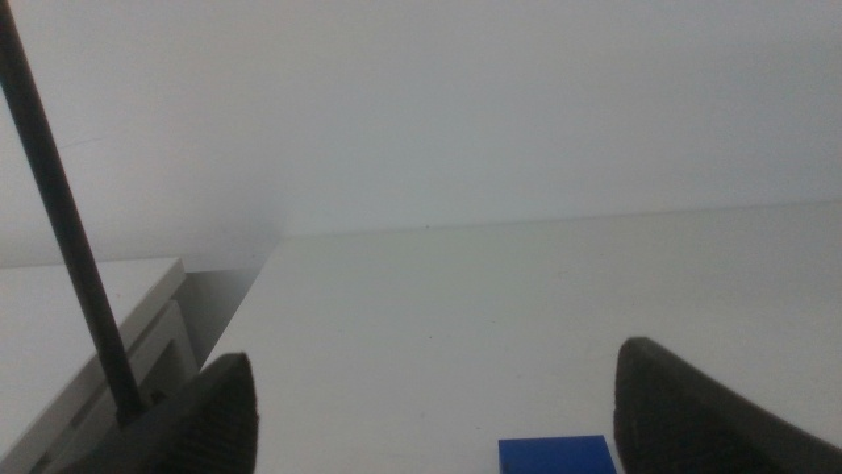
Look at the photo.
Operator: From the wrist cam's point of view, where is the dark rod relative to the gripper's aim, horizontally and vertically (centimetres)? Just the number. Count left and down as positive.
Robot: (24.5, -3.0)
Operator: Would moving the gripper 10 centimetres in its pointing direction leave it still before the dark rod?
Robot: Yep.
